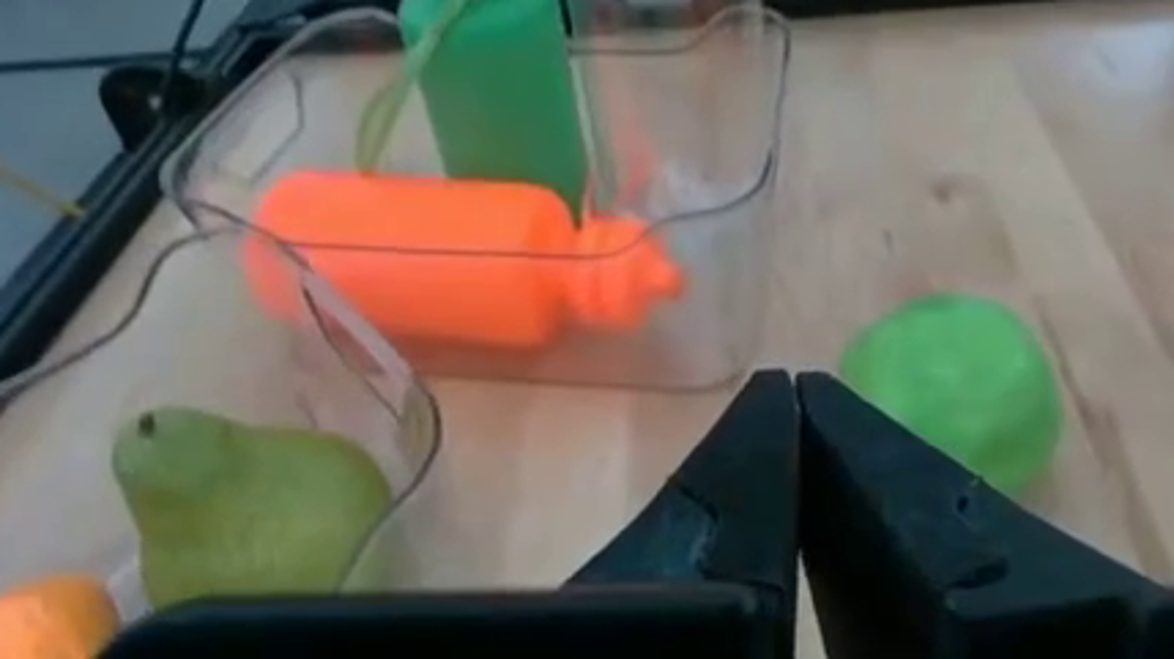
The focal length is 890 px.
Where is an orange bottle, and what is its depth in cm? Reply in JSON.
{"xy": [463, 263], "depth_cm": 36.6}
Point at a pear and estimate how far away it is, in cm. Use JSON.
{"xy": [255, 501], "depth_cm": 26.7}
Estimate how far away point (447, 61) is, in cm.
38.4
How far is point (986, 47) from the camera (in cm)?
59.7
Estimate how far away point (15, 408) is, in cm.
41.5
